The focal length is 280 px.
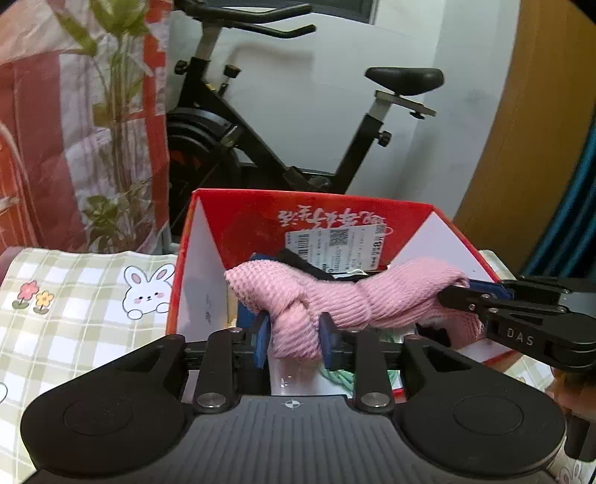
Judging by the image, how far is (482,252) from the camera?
524 millimetres

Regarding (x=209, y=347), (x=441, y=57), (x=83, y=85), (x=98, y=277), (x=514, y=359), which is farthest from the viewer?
(x=441, y=57)

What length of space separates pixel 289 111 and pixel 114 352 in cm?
105.8

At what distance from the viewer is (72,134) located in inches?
14.90

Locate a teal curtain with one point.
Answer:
(574, 209)

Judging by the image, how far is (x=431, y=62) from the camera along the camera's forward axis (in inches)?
32.74

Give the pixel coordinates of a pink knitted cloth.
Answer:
(391,294)

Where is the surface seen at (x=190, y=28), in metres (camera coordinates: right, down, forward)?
(-0.382, -0.825, 0.724)

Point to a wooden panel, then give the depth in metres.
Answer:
(522, 149), 0.455 metres

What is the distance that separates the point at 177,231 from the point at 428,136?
1.054 meters

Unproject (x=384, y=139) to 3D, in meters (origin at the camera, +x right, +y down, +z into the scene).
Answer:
(0.293, -0.362, 0.810)

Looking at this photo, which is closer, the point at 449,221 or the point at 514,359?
the point at 514,359

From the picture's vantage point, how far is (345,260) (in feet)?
1.204

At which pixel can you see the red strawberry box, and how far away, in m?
(335,212), 0.321 m

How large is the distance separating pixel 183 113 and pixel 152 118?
169 mm

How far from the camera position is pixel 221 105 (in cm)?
78.5

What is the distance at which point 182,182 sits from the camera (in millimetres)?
936

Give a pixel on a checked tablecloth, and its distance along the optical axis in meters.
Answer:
(75, 298), 0.277 meters

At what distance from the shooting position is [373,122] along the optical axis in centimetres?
77.7

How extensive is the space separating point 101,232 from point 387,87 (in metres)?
0.880

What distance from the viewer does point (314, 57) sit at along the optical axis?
2.926 ft
